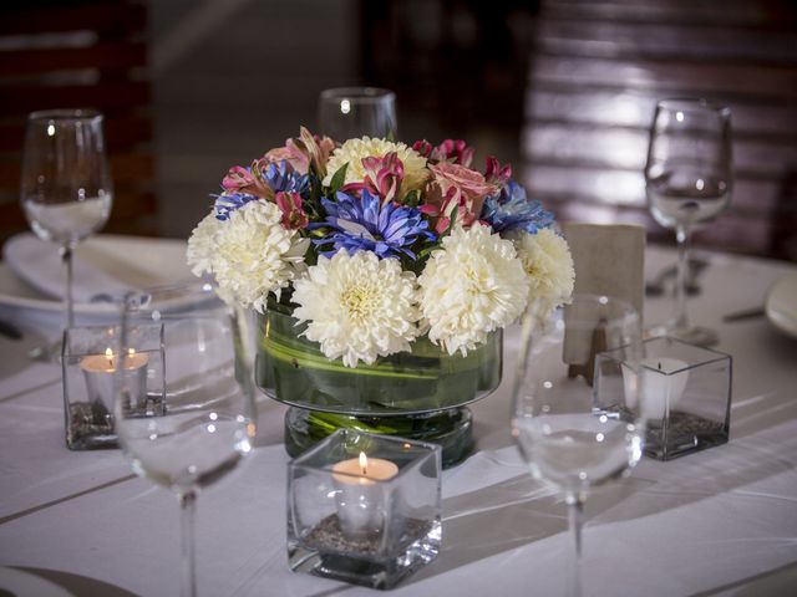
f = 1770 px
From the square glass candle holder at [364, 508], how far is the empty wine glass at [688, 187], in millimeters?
From the square glass candle holder at [364, 508] to the empty wine glass at [688, 187] it is 551 mm.
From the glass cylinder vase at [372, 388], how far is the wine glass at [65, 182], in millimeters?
From the glass cylinder vase at [372, 388] to the wine glass at [65, 182] it is 384 mm.
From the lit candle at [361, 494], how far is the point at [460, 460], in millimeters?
From the lit candle at [361, 494] to the point at [460, 460] it is 176 mm.
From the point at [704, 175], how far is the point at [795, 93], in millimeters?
From the point at [704, 175] to the point at [795, 93] it is 786 mm.
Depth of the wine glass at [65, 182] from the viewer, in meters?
Measured from the camera, the wine glass at [65, 182] is 1.431 m away.
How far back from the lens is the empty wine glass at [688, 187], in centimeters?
The empty wine glass at [688, 187] has a depth from the camera of 151.2 cm.
